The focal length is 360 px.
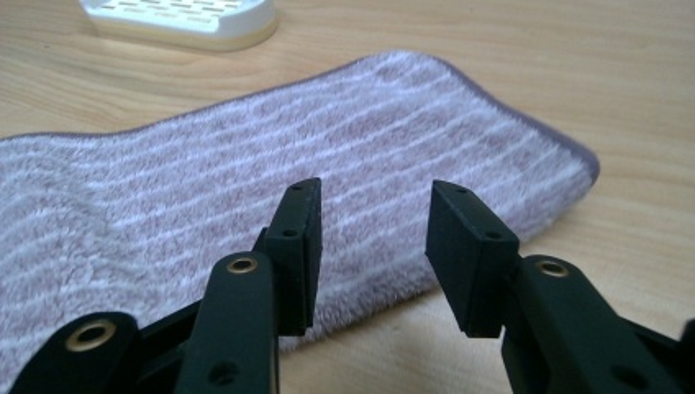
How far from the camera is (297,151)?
0.184 metres

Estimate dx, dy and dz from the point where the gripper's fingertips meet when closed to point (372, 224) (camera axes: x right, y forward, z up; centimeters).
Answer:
(0.2, 4.0, -0.5)

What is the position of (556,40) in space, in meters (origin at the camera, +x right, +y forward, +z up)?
(0.145, 0.244, 0.108)

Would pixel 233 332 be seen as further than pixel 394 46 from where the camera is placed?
No

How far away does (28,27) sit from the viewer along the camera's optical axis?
30.4 cm

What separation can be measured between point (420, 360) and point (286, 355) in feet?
0.155

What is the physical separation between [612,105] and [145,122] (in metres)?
0.270

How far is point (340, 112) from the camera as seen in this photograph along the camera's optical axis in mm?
202

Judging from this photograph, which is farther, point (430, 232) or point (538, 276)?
point (430, 232)

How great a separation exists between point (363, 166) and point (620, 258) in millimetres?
114

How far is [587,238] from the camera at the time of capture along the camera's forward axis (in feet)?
0.486

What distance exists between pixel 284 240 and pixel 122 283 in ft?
0.338

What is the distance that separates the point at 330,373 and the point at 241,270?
72 millimetres

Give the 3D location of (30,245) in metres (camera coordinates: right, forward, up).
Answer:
(-0.132, 0.148, -0.020)

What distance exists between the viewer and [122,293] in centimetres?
13.5

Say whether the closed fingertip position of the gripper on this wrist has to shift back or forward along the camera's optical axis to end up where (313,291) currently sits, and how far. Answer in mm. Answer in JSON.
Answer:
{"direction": "back", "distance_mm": 32}

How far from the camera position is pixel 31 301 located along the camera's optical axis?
131mm

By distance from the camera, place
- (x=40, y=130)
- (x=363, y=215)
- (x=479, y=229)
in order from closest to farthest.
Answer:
(x=479, y=229) < (x=363, y=215) < (x=40, y=130)

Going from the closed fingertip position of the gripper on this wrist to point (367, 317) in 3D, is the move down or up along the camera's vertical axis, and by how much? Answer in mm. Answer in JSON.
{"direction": "down", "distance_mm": 39}

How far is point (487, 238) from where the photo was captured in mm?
72

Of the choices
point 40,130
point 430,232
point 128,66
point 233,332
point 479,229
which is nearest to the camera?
point 233,332

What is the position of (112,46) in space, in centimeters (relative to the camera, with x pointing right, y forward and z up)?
(-18.2, 27.4, 11.6)

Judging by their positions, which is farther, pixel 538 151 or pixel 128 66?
pixel 128 66

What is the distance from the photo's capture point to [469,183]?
165mm

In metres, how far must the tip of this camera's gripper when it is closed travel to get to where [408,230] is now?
0.041

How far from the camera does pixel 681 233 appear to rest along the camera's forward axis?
5.79 inches

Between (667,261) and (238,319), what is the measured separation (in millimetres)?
167
